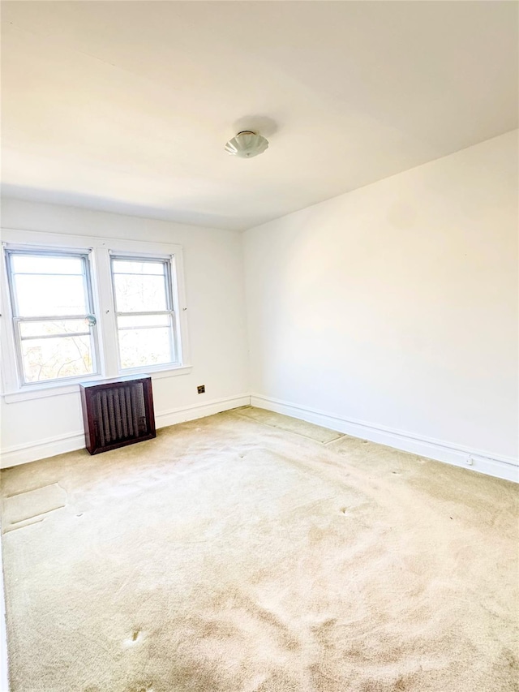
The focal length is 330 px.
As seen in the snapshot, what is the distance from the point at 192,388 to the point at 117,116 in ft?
9.57

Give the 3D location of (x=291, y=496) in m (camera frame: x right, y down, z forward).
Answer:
(0.22, 1.04, 2.28)

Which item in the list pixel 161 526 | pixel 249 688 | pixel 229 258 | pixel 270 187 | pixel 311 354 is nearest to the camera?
pixel 249 688

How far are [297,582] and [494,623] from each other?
0.79 m

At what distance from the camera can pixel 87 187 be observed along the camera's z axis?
2.73 meters

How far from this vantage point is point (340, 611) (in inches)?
54.8

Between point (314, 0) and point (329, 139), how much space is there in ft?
3.33

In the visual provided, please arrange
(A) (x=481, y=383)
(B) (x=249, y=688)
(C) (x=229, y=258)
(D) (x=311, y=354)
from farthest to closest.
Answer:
(C) (x=229, y=258)
(D) (x=311, y=354)
(A) (x=481, y=383)
(B) (x=249, y=688)

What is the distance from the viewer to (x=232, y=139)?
78.9 inches

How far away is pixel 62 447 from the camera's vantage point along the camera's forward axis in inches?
126

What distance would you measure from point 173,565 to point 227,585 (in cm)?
33

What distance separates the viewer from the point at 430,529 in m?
1.87

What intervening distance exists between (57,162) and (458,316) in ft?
10.1

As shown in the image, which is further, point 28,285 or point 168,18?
point 28,285

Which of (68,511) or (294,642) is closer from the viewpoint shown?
(294,642)

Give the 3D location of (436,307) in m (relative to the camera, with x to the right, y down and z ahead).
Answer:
(1.40, -0.30, 2.61)

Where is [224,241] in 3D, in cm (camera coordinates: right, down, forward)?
(-46, -137, 431)

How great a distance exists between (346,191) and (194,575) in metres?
3.19

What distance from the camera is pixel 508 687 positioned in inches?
42.8

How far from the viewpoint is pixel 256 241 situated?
13.9ft

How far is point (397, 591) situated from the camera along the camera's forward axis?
1479mm

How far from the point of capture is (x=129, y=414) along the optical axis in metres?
3.36

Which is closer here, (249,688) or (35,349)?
(249,688)
